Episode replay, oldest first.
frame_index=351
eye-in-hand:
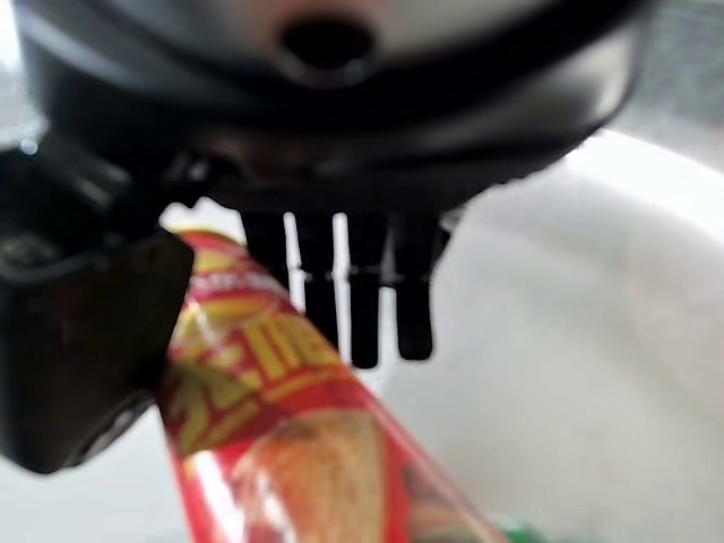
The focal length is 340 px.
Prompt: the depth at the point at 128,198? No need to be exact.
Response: Approximately 0.06 m

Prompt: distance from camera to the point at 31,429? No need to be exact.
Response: Approximately 0.07 m

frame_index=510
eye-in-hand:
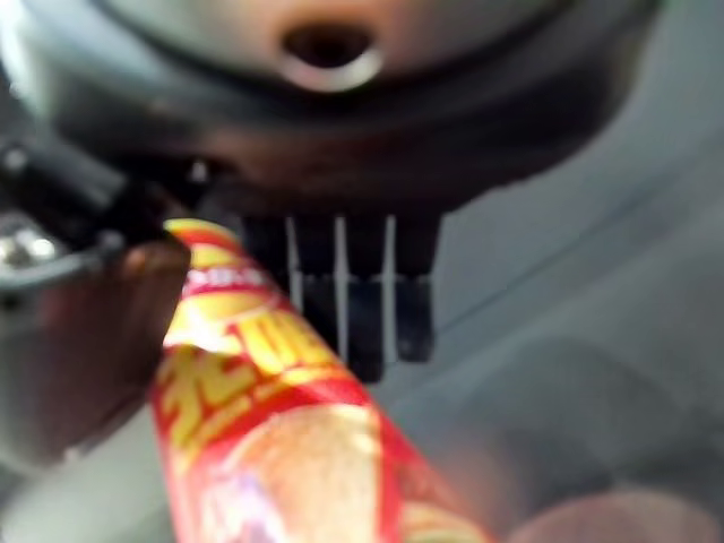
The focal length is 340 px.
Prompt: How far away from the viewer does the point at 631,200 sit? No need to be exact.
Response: Approximately 0.26 m

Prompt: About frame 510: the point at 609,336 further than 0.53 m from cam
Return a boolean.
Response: False

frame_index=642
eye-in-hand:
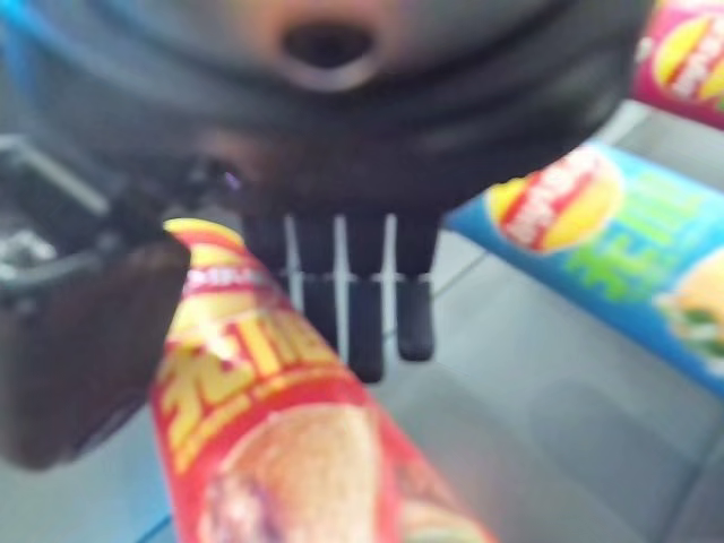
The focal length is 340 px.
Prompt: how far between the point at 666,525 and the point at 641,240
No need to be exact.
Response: Approximately 0.17 m

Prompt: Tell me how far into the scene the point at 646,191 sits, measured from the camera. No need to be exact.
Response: Approximately 0.13 m

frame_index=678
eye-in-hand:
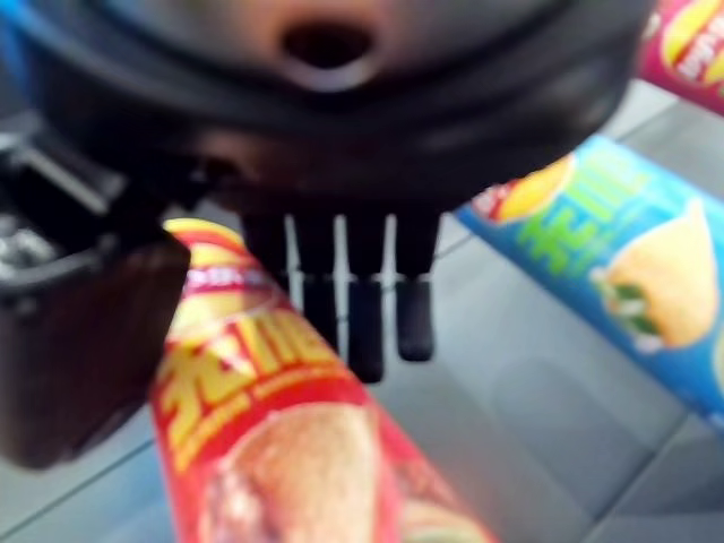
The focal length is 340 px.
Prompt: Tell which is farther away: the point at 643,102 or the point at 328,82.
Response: The point at 643,102

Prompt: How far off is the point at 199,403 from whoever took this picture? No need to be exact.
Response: Approximately 0.07 m

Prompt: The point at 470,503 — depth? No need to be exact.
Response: Approximately 0.20 m

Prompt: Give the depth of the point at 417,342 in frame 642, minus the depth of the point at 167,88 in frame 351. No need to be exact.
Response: 0.07 m

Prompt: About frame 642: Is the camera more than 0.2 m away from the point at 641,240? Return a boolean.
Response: False

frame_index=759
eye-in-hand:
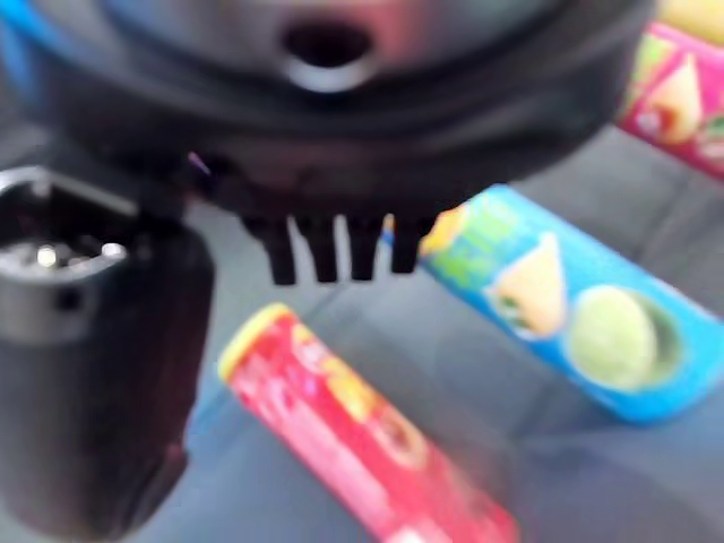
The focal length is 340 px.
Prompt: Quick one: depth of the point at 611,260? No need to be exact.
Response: Approximately 0.17 m

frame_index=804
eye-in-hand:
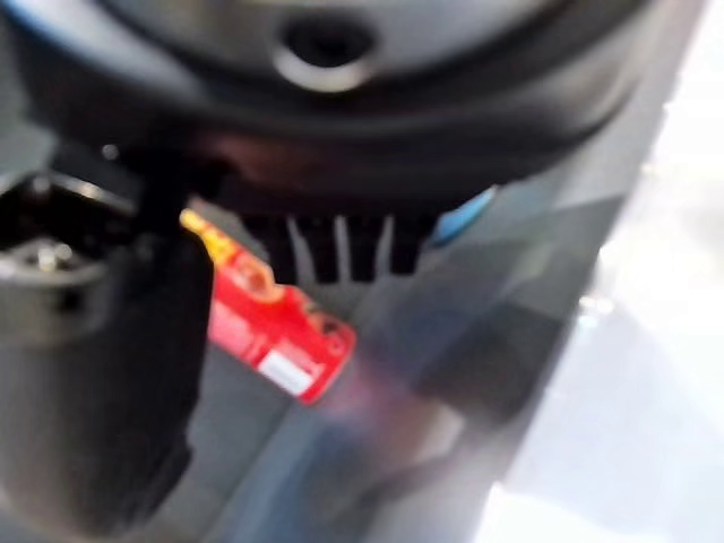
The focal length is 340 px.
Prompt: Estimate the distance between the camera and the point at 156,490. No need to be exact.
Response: Approximately 0.08 m

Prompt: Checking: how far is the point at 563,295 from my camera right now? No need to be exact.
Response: Approximately 0.12 m

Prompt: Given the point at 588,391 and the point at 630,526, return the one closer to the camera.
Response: The point at 630,526

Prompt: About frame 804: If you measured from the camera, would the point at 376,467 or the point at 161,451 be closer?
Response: The point at 161,451

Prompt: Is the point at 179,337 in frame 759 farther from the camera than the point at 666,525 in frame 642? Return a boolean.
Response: False

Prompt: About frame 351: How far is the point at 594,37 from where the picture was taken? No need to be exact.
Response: Approximately 0.04 m

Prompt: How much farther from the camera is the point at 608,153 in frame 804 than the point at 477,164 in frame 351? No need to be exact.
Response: 0.08 m

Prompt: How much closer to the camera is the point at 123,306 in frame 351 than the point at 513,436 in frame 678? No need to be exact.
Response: 0.16 m

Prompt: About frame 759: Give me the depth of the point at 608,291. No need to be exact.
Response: Approximately 0.16 m

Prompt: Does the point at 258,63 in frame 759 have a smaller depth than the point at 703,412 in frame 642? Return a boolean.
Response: True

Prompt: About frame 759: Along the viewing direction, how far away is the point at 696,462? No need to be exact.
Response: Approximately 0.16 m

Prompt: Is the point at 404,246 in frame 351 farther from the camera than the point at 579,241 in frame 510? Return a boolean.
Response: False

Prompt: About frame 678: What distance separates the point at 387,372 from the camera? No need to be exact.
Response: Approximately 0.25 m

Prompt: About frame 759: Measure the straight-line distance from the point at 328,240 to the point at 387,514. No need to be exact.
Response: Approximately 0.17 m

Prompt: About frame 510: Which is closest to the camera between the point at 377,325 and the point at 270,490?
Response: The point at 270,490

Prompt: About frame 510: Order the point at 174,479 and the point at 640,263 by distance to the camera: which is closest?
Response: The point at 174,479

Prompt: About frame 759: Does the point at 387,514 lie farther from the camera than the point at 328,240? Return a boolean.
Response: True

